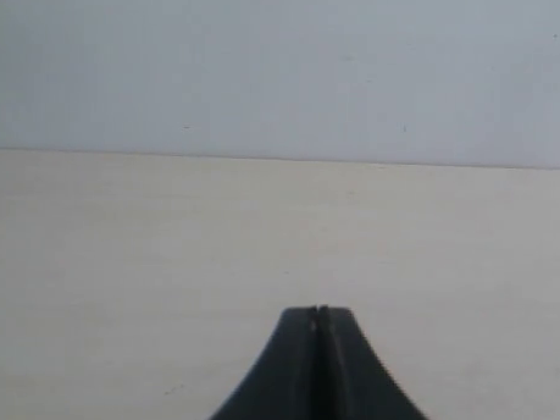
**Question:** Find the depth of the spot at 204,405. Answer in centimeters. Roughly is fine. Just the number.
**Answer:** 37

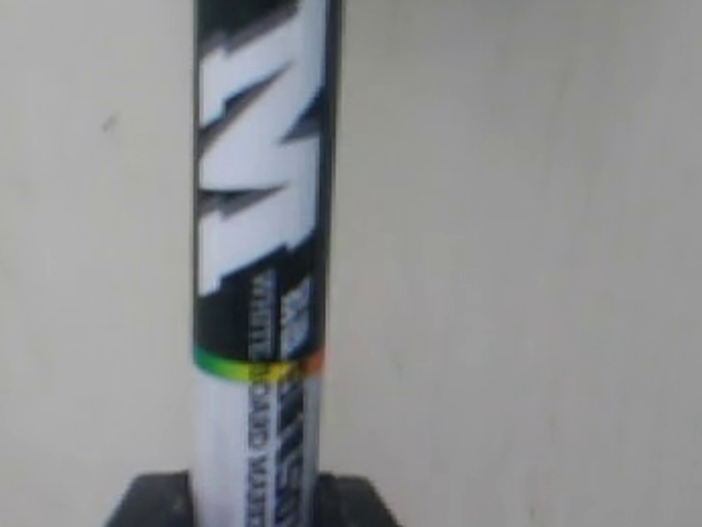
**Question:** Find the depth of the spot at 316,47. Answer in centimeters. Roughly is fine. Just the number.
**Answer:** 9

